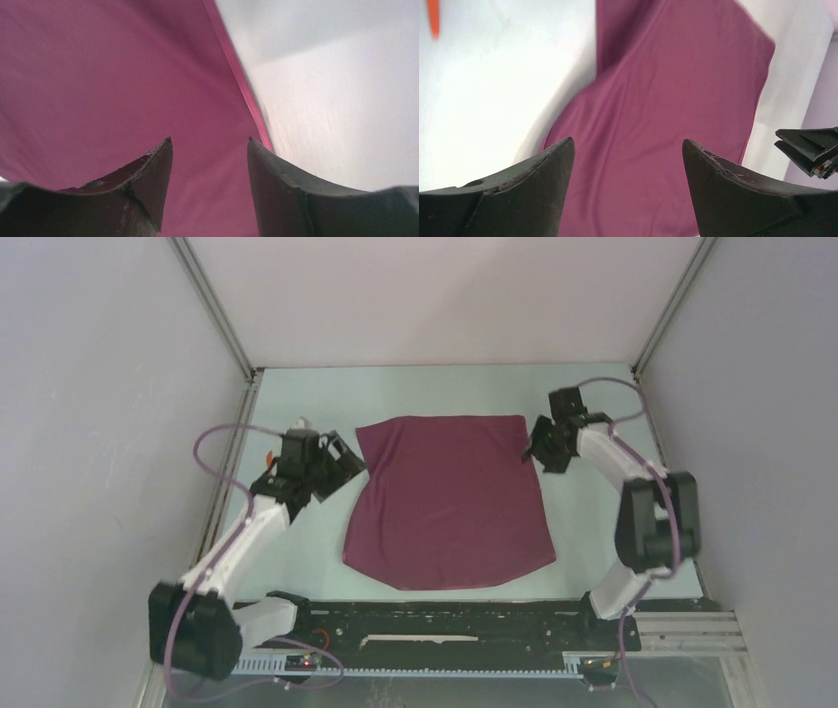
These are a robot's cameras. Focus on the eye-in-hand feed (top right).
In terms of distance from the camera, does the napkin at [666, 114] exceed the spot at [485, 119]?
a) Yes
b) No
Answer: a) Yes
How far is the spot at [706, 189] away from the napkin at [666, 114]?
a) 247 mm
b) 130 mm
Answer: a) 247 mm
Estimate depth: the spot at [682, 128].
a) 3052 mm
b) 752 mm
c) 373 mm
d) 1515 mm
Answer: c) 373 mm
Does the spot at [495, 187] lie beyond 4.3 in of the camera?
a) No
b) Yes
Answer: a) No
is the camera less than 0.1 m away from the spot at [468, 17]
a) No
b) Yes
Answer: a) No
